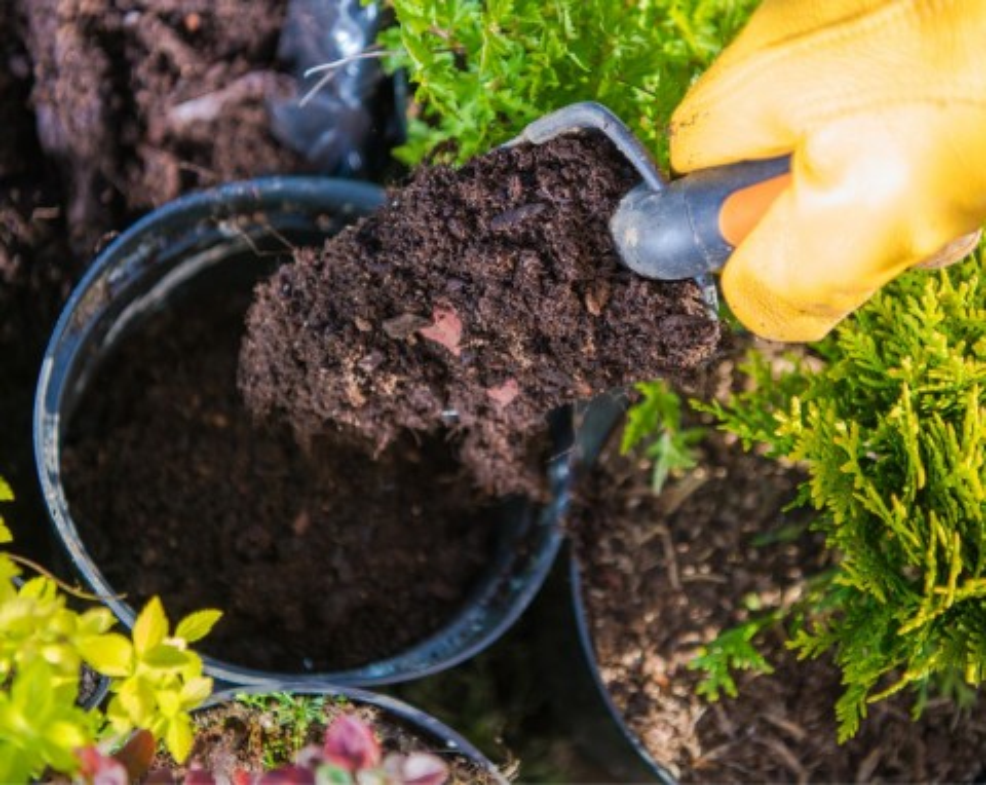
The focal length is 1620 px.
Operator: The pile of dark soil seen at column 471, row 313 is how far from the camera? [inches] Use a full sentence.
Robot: The camera sees the pile of dark soil seen at column 471, row 313 at a depth of 20.6 in.
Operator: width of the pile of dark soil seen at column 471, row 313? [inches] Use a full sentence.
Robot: The true width of the pile of dark soil seen at column 471, row 313 is 4.2 in.
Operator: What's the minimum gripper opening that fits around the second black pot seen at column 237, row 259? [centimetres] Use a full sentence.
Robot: From the image, the width of the second black pot seen at column 237, row 259 is estimated at 20.4 cm.
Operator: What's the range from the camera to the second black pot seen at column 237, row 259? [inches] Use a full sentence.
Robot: In camera coordinates, the second black pot seen at column 237, row 259 has a depth of 24.5 in.
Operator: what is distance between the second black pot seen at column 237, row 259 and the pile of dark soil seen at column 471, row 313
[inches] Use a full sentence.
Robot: The Euclidean distance from the second black pot seen at column 237, row 259 to the pile of dark soil seen at column 471, row 313 measures 5.5 in.
